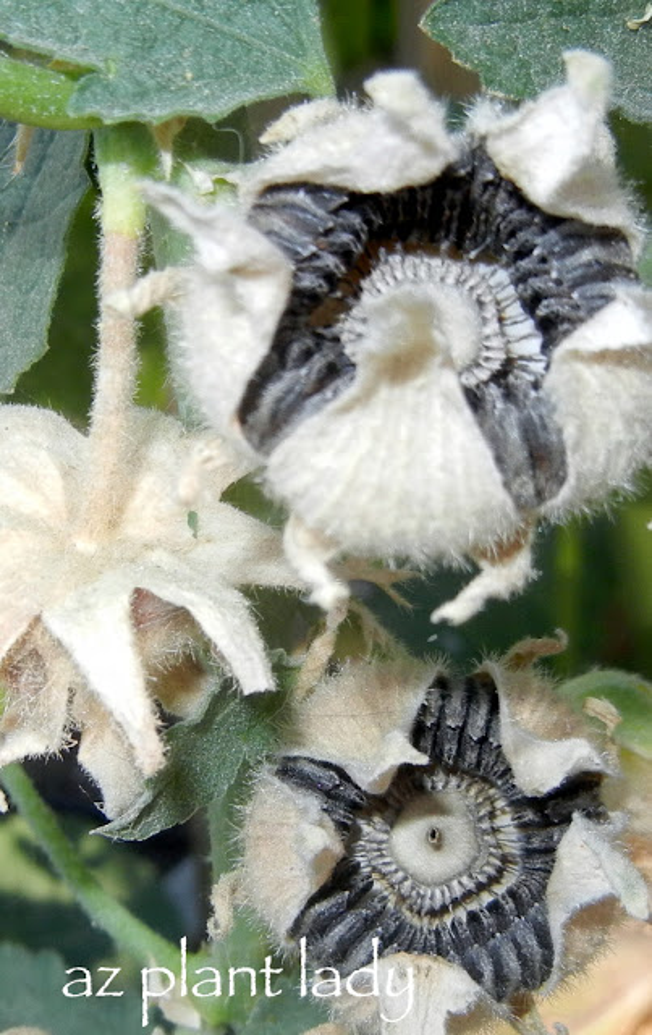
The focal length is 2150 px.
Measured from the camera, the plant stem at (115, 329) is 11.3 centimeters away.
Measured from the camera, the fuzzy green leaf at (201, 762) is 12.3 centimeters away.
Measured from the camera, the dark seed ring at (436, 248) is 10.9 centimeters away.
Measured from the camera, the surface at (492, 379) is 10.5 centimeters away.
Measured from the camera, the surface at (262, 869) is 12.2 centimeters away.
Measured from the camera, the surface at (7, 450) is 12.1 centimeters away.
